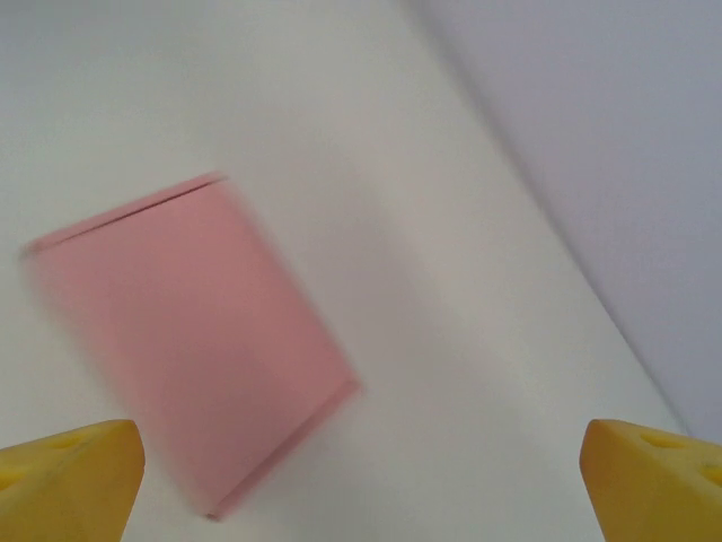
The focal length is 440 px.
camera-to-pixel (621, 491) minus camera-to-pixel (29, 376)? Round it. -5 inches.
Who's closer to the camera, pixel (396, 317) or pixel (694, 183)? Pixel (396, 317).
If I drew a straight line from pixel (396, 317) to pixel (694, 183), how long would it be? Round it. 13 inches.
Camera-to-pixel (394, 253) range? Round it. 15 inches.
